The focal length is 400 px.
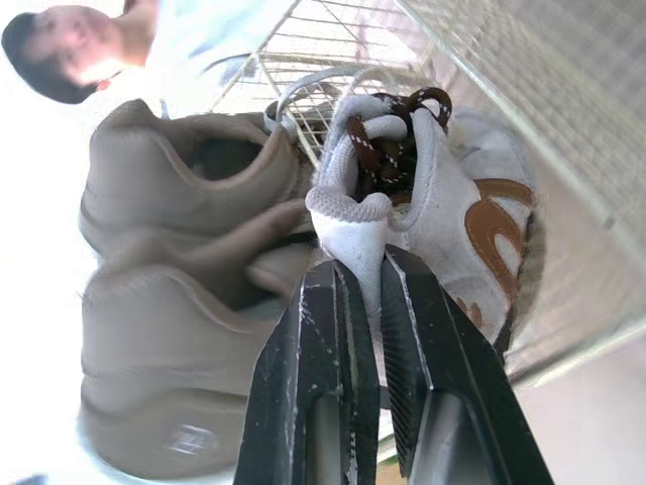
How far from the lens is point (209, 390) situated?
12.4 cm

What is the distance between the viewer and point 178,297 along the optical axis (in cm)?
12.0

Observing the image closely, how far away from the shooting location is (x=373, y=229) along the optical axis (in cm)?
8.5

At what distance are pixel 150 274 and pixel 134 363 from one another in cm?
2.6

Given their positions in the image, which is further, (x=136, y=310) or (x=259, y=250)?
(x=259, y=250)

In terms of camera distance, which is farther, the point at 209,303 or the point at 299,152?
the point at 299,152

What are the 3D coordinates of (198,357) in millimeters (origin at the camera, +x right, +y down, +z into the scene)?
(-38, 35, 120)

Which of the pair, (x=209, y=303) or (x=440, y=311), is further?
(x=209, y=303)

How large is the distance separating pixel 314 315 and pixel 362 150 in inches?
2.18

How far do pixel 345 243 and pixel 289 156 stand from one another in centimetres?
13.5

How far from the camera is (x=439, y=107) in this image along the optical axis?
0.139 meters

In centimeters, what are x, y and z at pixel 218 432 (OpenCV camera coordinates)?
(-3.4, 6.2, 12.6)

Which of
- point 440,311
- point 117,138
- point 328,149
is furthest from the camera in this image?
point 117,138

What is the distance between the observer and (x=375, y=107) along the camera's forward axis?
0.113 metres

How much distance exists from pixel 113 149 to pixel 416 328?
0.480 feet

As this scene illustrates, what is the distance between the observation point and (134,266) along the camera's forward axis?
13.0 cm

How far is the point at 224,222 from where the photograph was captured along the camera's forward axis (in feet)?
0.619

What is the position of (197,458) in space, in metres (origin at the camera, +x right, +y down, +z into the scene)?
(-0.040, 0.069, 0.125)

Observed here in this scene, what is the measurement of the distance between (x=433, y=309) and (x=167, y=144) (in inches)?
5.47

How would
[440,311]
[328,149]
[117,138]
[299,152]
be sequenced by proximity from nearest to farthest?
[440,311] < [328,149] < [117,138] < [299,152]

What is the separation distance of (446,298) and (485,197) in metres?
0.065

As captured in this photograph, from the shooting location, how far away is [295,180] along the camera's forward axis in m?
0.209

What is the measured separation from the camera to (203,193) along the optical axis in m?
0.182
